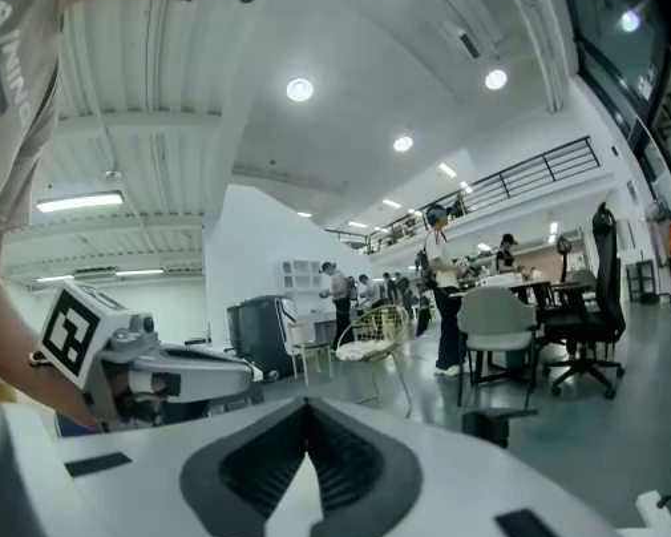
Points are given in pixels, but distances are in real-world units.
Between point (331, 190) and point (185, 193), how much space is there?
5.47 m

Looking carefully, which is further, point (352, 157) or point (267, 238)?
point (352, 157)

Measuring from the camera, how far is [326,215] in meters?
7.82

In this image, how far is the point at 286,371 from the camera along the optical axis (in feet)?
7.19

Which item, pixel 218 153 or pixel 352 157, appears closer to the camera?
pixel 218 153

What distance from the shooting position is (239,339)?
92.75 inches

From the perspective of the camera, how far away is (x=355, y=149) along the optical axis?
17.911 ft

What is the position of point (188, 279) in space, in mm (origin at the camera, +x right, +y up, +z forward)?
(-3518, -183, 4073)

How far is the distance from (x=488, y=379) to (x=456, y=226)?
442.8cm

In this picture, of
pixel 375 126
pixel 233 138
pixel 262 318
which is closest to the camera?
pixel 233 138

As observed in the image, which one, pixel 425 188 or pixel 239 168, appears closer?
pixel 239 168

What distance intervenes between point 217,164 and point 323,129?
12.952ft

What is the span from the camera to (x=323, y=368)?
239.8 centimetres

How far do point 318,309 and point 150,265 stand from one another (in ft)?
12.82

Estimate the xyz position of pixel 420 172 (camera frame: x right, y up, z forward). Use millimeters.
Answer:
(2767, 3145, 6188)

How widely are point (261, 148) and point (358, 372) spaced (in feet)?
18.52

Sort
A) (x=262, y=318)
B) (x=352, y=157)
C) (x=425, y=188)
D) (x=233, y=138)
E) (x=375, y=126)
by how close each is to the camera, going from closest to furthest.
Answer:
1. (x=233, y=138)
2. (x=262, y=318)
3. (x=375, y=126)
4. (x=352, y=157)
5. (x=425, y=188)

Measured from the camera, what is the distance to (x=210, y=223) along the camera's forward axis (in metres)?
2.54

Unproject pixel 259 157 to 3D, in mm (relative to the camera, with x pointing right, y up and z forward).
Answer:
(-2026, 3163, 5122)

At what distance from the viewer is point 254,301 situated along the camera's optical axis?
2.26 meters

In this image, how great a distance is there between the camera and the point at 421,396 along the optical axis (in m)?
1.34

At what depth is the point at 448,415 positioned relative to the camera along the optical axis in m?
1.01

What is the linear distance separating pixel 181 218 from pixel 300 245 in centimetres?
220.7
